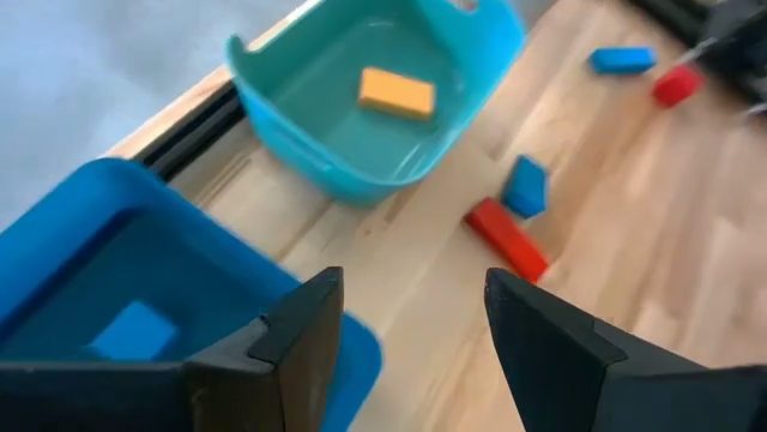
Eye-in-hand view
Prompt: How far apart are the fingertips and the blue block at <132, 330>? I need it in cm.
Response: 18.1 centimeters

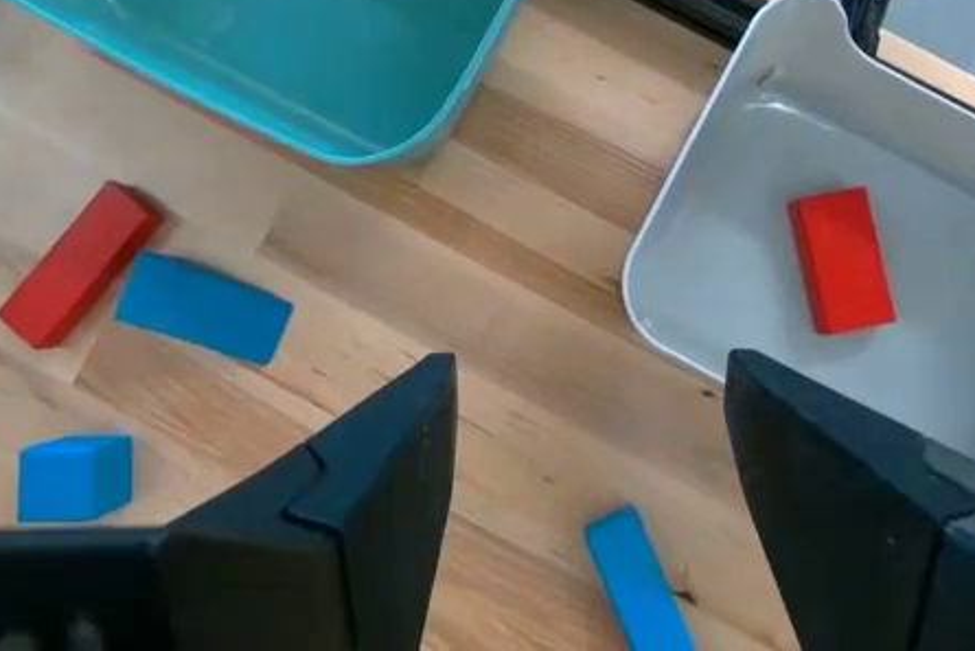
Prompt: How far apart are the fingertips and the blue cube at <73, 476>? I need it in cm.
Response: 27.3 centimeters

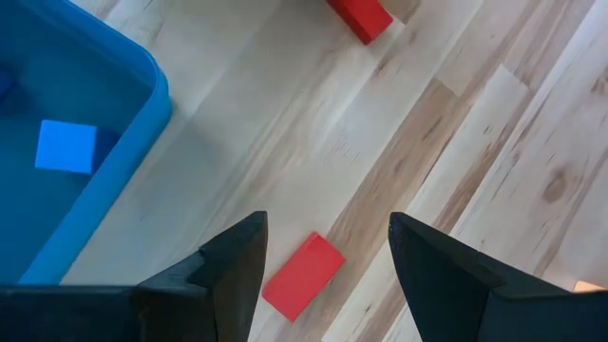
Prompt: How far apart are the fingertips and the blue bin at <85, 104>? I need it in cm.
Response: 20.3 centimeters

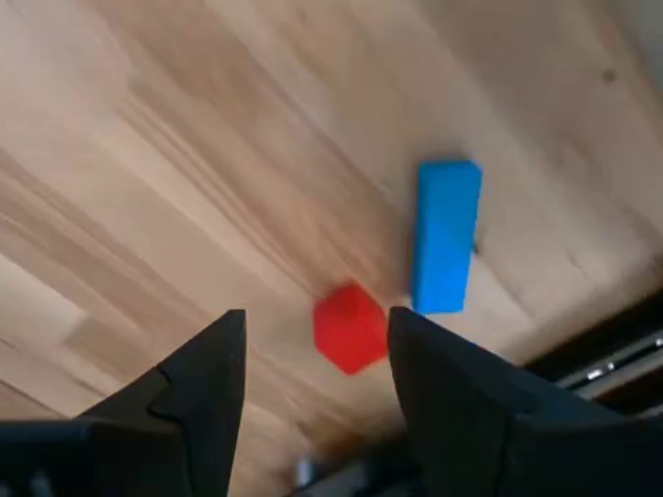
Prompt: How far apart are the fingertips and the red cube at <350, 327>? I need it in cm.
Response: 11.7 centimeters

